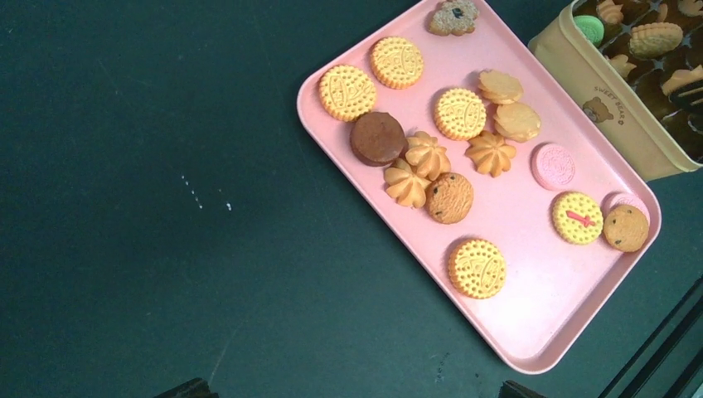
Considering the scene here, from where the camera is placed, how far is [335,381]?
26.3 centimetres

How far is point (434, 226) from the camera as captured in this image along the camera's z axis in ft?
0.98

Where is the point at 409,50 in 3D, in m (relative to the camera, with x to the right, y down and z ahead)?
(0.048, -0.132, 0.315)

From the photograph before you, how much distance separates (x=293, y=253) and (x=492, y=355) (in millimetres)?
180

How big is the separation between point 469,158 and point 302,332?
20.1cm

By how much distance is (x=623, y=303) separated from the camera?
320 millimetres

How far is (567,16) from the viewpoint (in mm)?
307

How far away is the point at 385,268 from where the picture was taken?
0.29 m

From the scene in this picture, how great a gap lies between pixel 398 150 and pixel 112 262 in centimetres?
22.5

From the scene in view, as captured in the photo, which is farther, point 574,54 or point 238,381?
point 574,54

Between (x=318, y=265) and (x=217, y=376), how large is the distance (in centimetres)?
10.4

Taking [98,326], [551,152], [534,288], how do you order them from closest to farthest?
[98,326] < [534,288] < [551,152]

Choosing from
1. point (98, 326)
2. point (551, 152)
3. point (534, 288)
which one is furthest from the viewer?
point (551, 152)

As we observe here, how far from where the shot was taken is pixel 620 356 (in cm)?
31.0

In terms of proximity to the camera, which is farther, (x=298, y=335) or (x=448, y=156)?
(x=448, y=156)

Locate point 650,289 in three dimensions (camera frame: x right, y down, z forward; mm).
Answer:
(272, 81, 329)

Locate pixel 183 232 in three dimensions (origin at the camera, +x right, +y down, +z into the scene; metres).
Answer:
(-0.126, 0.023, 0.264)

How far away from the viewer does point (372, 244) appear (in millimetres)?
289

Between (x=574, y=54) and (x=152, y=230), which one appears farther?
(x=574, y=54)

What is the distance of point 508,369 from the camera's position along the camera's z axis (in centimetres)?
28.9

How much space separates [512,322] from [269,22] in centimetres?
32.6

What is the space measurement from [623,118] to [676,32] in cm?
8.9

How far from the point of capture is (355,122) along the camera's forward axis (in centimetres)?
30.1
